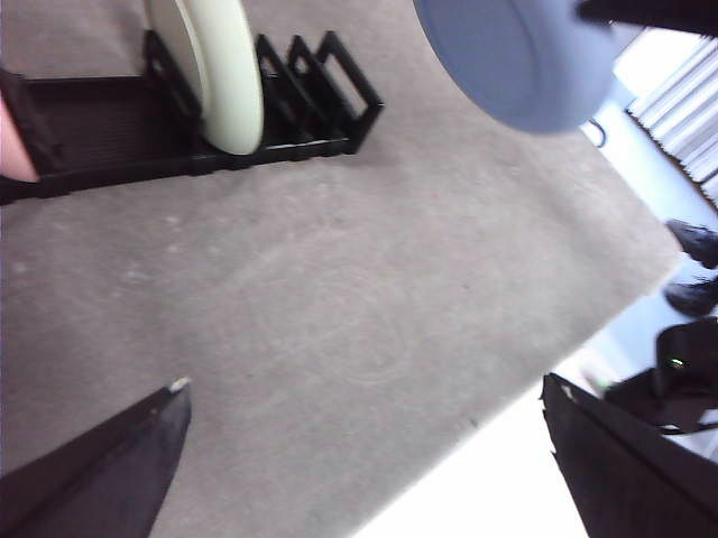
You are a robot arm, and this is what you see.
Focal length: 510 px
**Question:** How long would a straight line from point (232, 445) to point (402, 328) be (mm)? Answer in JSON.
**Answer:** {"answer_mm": 201}

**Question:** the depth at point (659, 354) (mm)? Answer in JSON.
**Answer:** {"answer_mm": 528}

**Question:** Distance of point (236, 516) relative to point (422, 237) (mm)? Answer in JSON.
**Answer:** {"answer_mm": 356}

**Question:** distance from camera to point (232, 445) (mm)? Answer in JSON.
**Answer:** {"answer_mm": 382}

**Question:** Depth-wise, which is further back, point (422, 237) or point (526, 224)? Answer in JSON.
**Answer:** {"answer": "point (526, 224)"}

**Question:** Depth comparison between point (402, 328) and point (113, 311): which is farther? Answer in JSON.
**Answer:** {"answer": "point (402, 328)"}

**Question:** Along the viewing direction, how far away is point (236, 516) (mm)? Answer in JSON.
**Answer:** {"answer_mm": 359}

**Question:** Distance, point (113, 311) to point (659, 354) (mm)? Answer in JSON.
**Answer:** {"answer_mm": 516}

